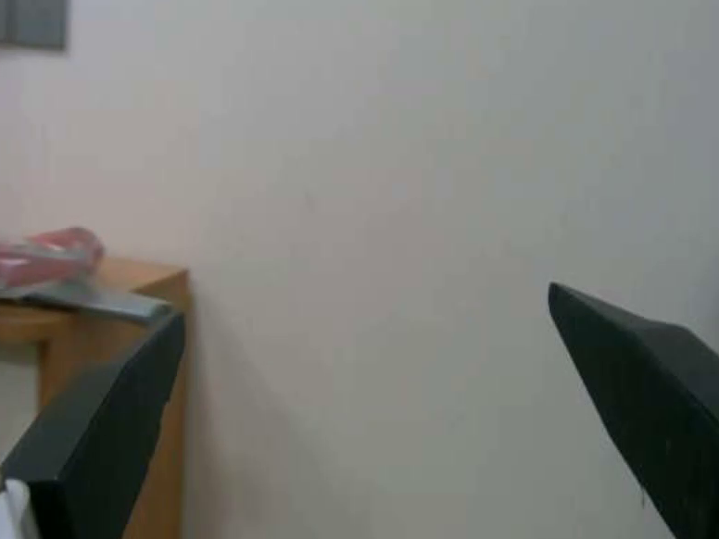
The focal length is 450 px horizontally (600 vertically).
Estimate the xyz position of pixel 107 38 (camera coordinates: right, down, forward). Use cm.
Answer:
(-38.8, -26.8, 67.1)

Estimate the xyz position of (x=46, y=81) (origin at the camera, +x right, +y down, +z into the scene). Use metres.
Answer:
(-0.491, -0.222, 0.676)

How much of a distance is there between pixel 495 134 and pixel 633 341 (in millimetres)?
624

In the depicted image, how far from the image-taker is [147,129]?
68.3 cm

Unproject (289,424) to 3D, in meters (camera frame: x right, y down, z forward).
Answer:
(-0.114, 0.188, 0.725)

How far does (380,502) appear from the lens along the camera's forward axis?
2.416ft

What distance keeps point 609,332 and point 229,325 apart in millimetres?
665

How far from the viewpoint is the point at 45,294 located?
0.40 m

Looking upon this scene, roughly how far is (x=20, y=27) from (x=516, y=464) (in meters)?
0.93

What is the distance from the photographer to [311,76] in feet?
2.21

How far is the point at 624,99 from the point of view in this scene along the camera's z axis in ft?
2.20

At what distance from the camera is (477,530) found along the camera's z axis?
739 mm

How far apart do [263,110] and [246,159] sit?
0.202ft

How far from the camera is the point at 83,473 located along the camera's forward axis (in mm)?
79

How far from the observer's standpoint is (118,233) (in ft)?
2.29

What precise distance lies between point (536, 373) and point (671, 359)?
0.67 metres

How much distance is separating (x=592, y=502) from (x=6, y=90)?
1.05m

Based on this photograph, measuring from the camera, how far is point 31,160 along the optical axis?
68.6 cm
